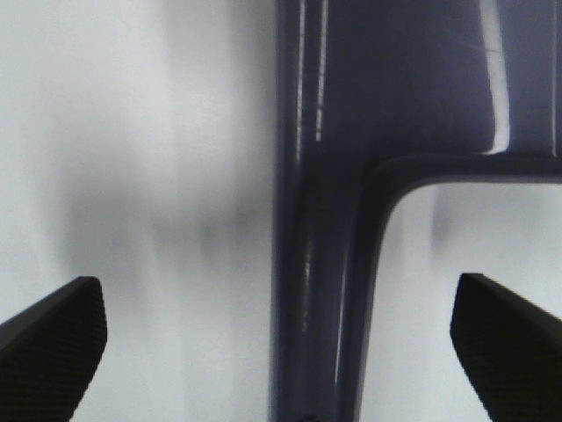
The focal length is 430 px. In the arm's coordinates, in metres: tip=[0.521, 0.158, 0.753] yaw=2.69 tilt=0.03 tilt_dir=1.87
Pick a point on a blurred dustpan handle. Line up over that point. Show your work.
Blurred dustpan handle: at (318, 265)
Where the gripper would land: (275, 240)
Offset right in the image ≈ 0.016 m
Offset up in the image ≈ -0.009 m
Image right, in the arm's axes = (cos(yaw), sin(yaw)) = (cos(2.69), sin(2.69)) = (-0.900, 0.436)
Image up, in the arm's axes = (-sin(yaw), cos(yaw)) = (-0.436, -0.900)
Move = offset right · image right + offset up · image up = 0.016 · (-0.900, 0.436) + (-0.009) · (-0.436, -0.900) = (-0.010, 0.015) m
Target = tip + move = (0.521, 0.158) + (-0.010, 0.015) = (0.511, 0.173) m
Distance to move = √((-0.010)² + 0.015²) = 0.018 m
Lined up before the move (within 0.02 m)? 0.018 < 0.02, so yes
